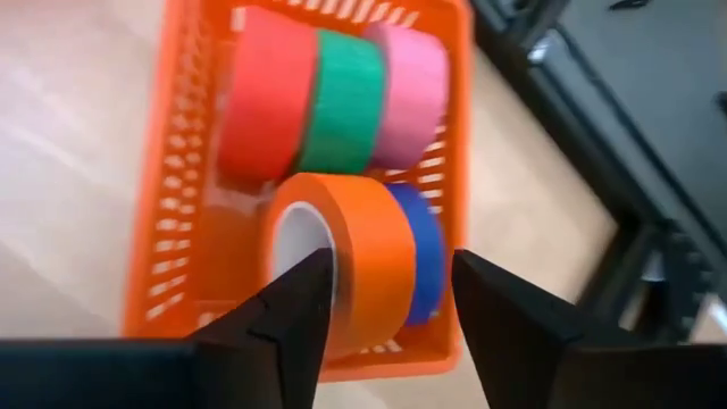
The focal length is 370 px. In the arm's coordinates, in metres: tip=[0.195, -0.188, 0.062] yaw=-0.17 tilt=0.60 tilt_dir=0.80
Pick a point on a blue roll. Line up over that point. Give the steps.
Blue roll: at (423, 261)
Going straight down, the gripper lands at: (393, 265)
Gap right in the image ≈ 0.020 m
Gap up in the image ≈ 0.001 m
Image right, in the arm's axes = (cos(yaw), sin(yaw)) = (cos(-0.17), sin(-0.17)) = (0.986, -0.169)
Image up, in the arm's axes = (-sin(yaw), cos(yaw)) = (0.169, 0.986)
Move = gap right × image right + gap up × image up = 0.020 × (0.986, -0.169) + 0.001 × (0.169, 0.986) = (0.020, -0.002) m
New position = tip + move = (0.195, -0.188) + (0.020, -0.002) = (0.215, -0.190) m
Distance to move = √(0.020² + (-0.002)²) = 0.02010 m
Lined up already (within 0.02 m)? 0.02010 ≥ 0.02, so no
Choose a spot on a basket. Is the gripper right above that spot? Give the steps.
Basket: at (170, 216)
Going straight down, the gripper lands at: (393, 265)
Gap right in the image ≈ -0.065 m
Gap up in the image ≈ 0.016 m
Image right, in the arm's axes = (cos(yaw), sin(yaw)) = (cos(-0.17), sin(-0.17)) = (0.986, -0.169)
Image up, in the arm's axes = (-sin(yaw), cos(yaw)) = (0.169, 0.986)
Move = gap right × image right + gap up × image up = -0.065 × (0.986, -0.169) + 0.016 × (0.169, 0.986) = (-0.061, 0.027) m
New position = tip + move = (0.195, -0.188) + (-0.061, 0.027) = (0.134, -0.161) m
Distance to move = √((-0.061)² + 0.027²) = 0.067 m
Lined up (within 0.02 m)? 0.067 ≥ 0.02, so no
